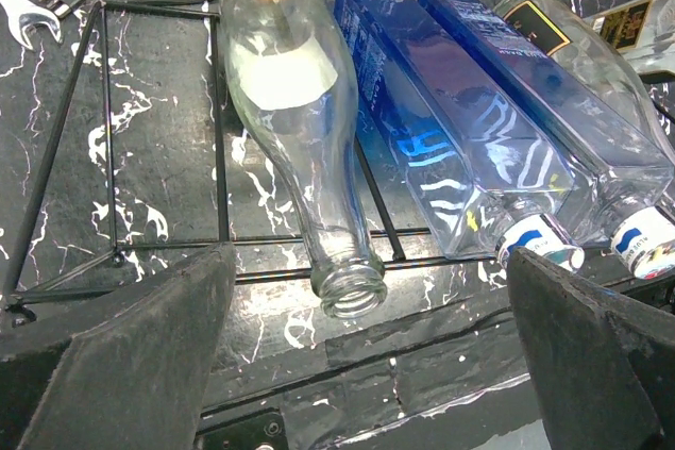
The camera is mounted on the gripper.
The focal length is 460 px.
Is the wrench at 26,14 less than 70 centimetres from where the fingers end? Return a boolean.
true
